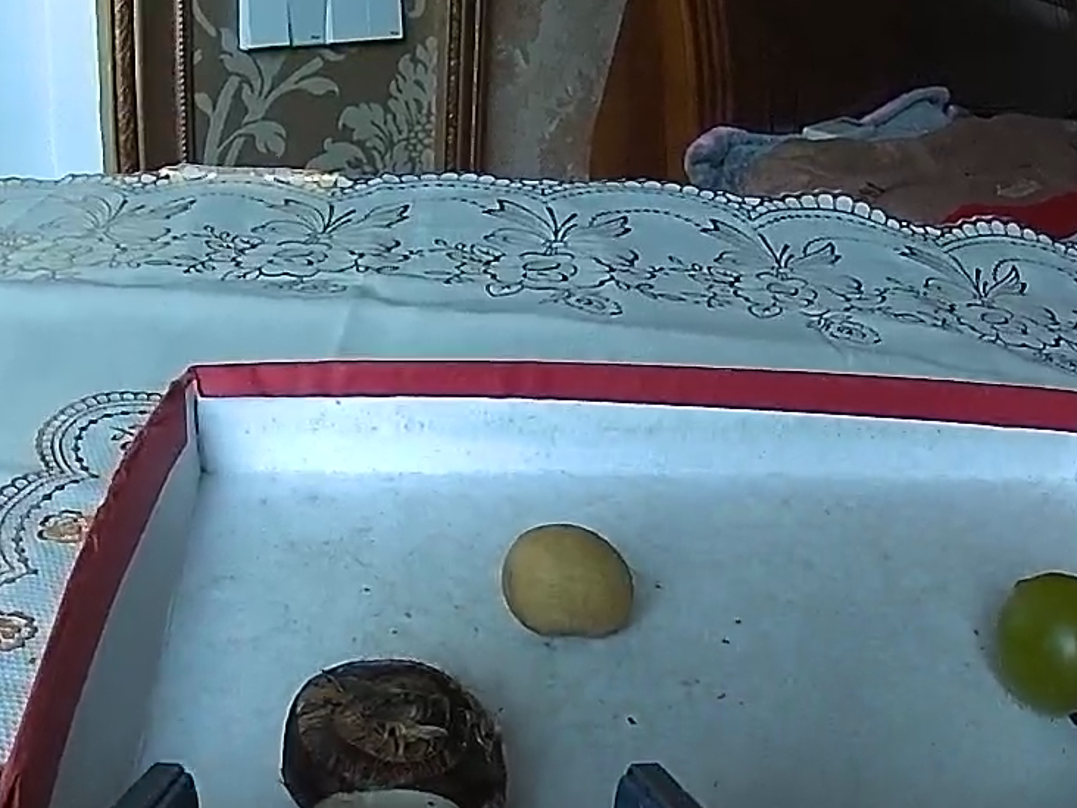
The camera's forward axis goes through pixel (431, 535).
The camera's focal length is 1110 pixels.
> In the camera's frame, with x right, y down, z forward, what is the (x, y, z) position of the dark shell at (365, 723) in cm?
(-0.8, 3.7, 20.2)
